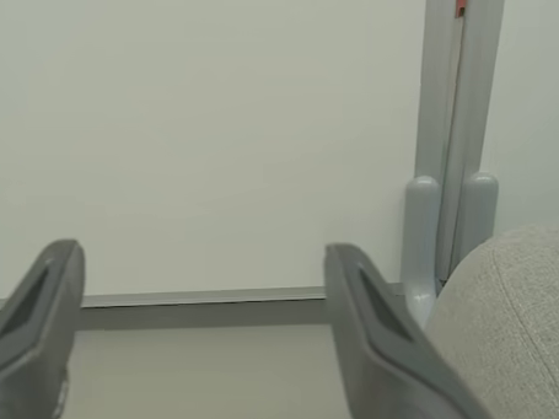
The spot at <288, 221> and the spot at <154, 16>: which is further from the camera? Answer: The spot at <288, 221>
From the camera's point of view, which is nearer: the spot at <101, 9> or the spot at <503, 374>? Answer: The spot at <503, 374>
How far does the camera sit from the spot at <479, 270>? Answer: 448 millimetres
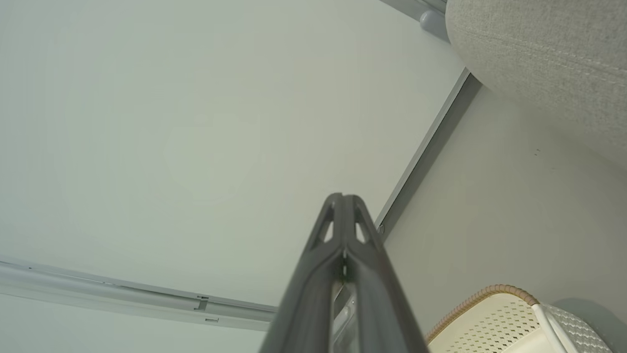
The spot at <210, 117> and the spot at <606, 96>: which is further from the camera? Answer: The spot at <210, 117>
From the camera's point of view, which is nearer: the spot at <569, 124> or the spot at <144, 343>? Answer: The spot at <569, 124>
How far does the camera sit from the spot at <25, 127>? Answer: 685 millimetres
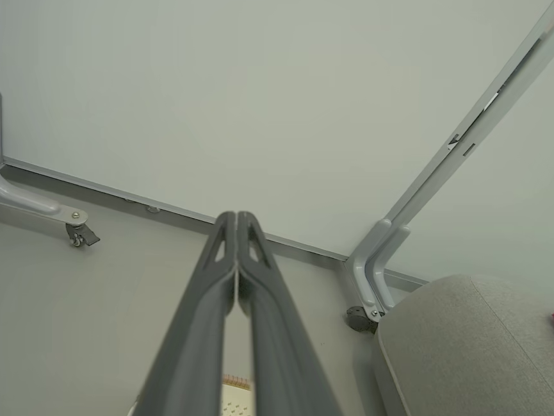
The spot at <170, 65> and the spot at <152, 171>: which is further from the camera? Answer: The spot at <152, 171>
From the camera's point of view, which is nearer: the spot at <416, 265> or the spot at <282, 172>? Answer: The spot at <282, 172>
How far does the camera sit from the spot at <66, 2>? Answer: 477 millimetres
